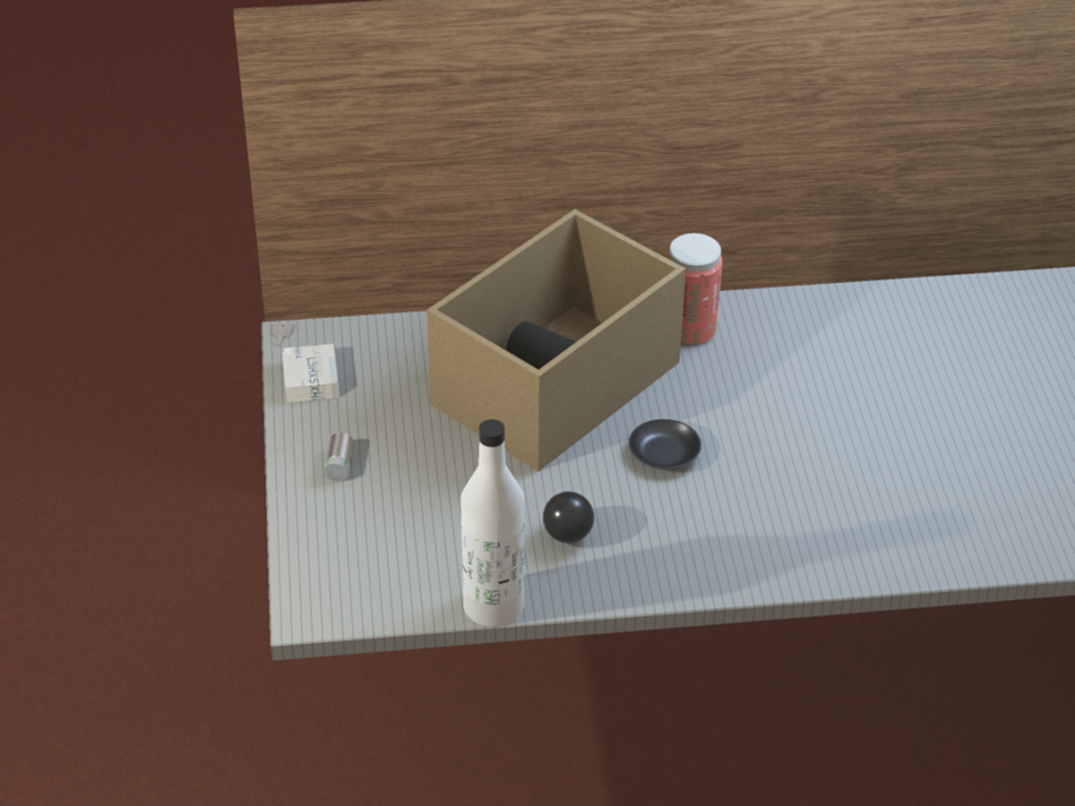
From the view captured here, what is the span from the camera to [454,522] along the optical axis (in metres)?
2.805

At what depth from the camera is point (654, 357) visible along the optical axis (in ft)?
9.773

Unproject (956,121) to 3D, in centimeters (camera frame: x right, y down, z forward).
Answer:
(66.9, -45.0, 343.5)

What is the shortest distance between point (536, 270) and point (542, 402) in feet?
0.911

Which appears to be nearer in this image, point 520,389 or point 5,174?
point 520,389

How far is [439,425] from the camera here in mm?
2943

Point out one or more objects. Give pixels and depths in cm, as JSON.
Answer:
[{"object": "ball", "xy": [568, 517], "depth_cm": 273.3}, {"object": "key", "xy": [281, 331], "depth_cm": 308.3}]

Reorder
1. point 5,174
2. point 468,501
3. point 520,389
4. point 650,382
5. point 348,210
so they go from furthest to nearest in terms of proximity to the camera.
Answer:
point 5,174 → point 348,210 → point 650,382 → point 520,389 → point 468,501

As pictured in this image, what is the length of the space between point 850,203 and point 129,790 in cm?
148.8

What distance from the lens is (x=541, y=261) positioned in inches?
118.35

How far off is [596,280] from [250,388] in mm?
1181

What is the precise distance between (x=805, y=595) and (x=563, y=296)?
0.627m

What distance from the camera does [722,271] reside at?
358.9 centimetres

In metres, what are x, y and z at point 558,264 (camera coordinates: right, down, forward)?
(0.030, -0.196, 3.045)

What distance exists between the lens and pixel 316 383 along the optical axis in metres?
2.961

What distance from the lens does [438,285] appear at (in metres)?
3.539

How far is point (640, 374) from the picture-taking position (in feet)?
9.750
